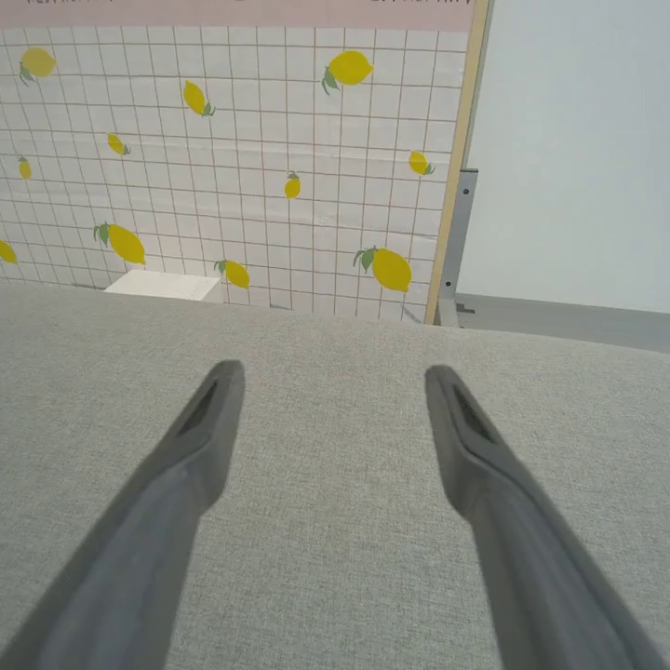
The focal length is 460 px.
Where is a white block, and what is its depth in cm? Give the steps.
Location: (170, 282)
Opposite edges: (117, 280), (220, 290)
Span in pixels = sqrt((220 - 117)^2 + (290 - 280)^2) = 103 px
Real span ≈ 23.3 cm
Depth = focal length * real span / span in pixels = 460 * 23.3 / 103 = 104.1 cm
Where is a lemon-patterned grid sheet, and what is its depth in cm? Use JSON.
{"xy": [236, 145], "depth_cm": 85.3}
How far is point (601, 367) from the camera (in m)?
0.400
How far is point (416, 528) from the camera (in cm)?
25.1
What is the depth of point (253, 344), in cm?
40.2
